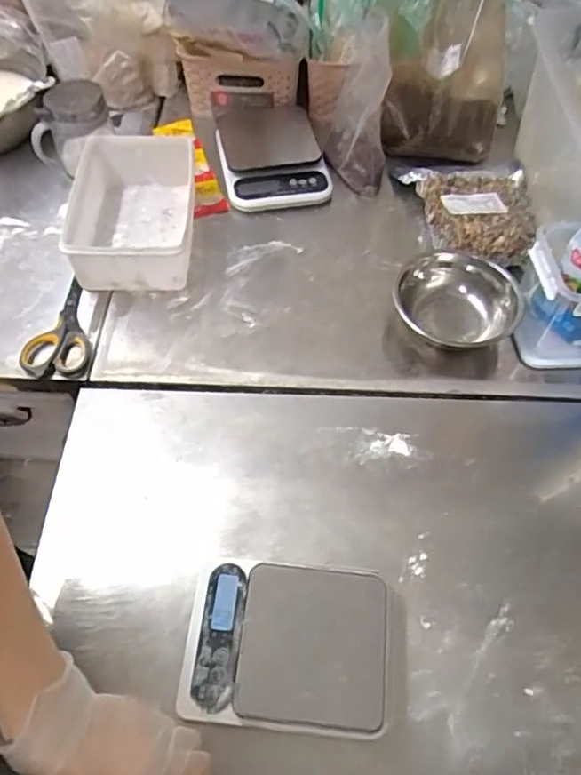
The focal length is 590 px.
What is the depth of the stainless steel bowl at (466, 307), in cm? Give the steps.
Opposite edges: (392, 300), (523, 300)
Actual span ~ 15.6 cm
Apparent span = 523 - 392 = 131 px
Distance = focal length * actual span / apparent span = 590 * 15.6 / 131 = 70.3 cm
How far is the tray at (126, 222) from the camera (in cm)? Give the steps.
Opposite edges: (126, 136), (126, 291)
Actual span ~ 20.3 cm
Apparent span = 291 - 136 = 155 px
Distance = focal length * actual span / apparent span = 590 * 20.3 / 155 = 77.3 cm
